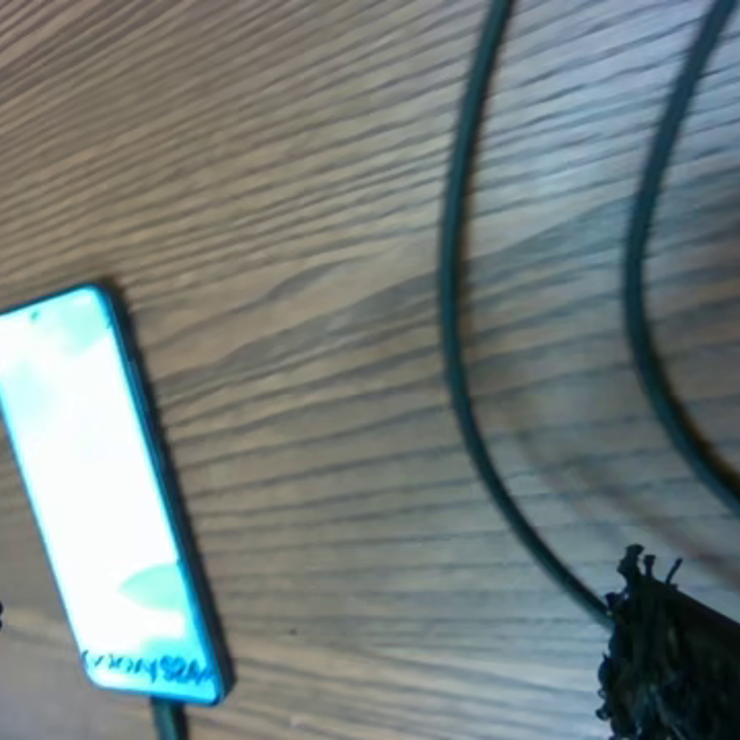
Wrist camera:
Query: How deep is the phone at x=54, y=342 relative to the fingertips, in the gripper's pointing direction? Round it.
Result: The axial distance from the jaws to the phone is 6 inches.
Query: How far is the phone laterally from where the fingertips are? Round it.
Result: Measured left/right from the fingertips, the phone sits 3 inches to the left.
